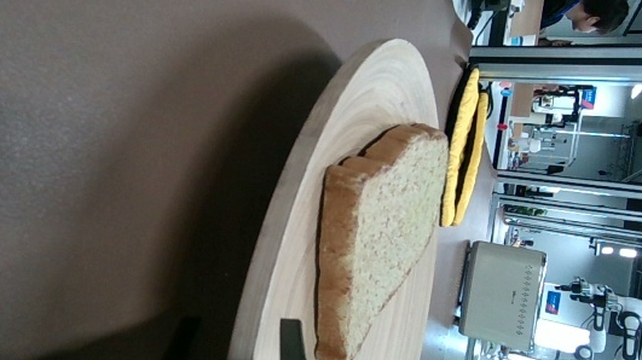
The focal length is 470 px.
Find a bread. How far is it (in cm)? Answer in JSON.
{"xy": [382, 193], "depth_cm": 24.3}
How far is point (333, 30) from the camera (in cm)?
26.4
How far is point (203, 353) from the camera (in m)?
0.187
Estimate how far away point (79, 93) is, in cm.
12.2
